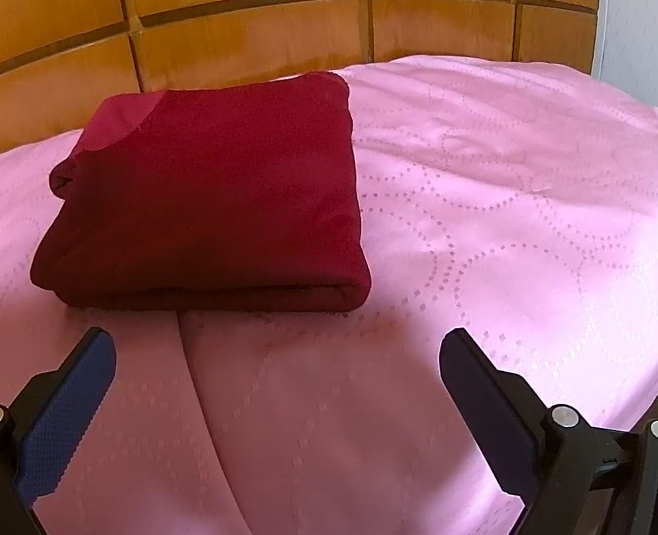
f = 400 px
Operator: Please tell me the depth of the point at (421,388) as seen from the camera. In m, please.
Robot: Approximately 0.207 m
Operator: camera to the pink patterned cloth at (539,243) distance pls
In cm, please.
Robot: Approximately 28.9 cm
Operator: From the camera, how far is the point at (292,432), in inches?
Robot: Approximately 7.4 in
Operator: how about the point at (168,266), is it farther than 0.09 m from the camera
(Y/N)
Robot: Y
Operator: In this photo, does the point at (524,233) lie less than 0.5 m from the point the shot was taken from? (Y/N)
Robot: Y
